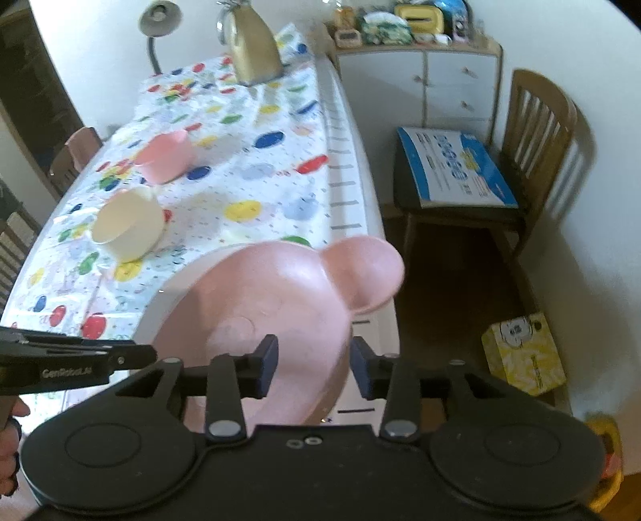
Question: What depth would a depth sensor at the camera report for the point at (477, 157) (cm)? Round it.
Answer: 82

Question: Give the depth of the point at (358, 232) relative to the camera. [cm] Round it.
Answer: 32

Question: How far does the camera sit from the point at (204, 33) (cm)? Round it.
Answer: 86

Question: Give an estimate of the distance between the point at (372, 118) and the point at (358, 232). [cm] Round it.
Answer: 81

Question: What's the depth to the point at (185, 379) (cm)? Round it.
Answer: 8

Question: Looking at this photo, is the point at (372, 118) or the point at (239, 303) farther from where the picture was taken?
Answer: point at (372, 118)

